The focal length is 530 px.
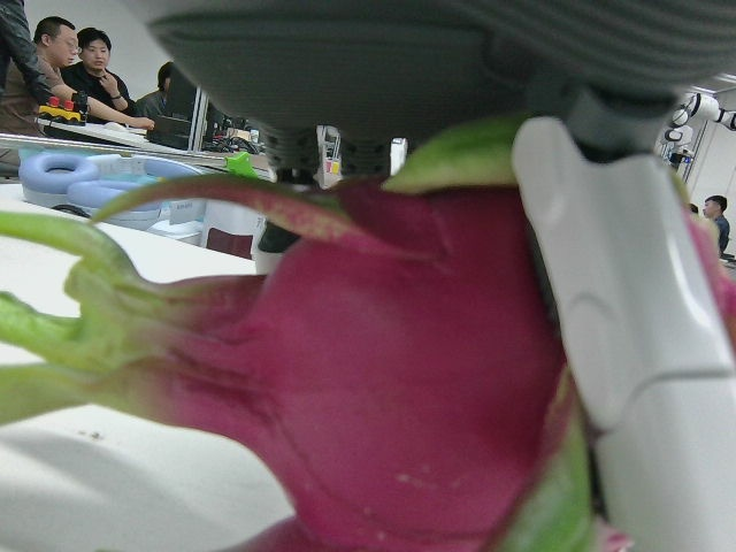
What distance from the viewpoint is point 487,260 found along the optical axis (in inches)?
3.71

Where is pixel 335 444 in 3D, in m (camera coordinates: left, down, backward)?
(0.007, 0.033, -0.101)

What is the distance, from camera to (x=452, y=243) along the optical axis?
3.74 inches

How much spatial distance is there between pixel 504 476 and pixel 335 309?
4.3 centimetres

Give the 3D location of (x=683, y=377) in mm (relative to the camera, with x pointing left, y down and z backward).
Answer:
(-39, 13, -67)

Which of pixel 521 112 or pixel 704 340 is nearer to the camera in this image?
pixel 704 340

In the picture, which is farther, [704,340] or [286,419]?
[286,419]

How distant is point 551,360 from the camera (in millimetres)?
92

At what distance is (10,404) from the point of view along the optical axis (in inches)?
5.87

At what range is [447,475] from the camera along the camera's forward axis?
97 mm

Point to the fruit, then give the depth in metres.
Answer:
(403, 381), 0.097 metres

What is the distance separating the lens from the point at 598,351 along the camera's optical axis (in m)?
0.073

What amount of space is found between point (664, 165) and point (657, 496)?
0.045m

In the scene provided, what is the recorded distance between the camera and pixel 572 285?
75 mm

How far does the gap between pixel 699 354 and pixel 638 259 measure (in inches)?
0.55

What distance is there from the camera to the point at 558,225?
2.99 inches

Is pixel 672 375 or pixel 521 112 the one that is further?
pixel 521 112

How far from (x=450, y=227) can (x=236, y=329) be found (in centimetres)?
4.8
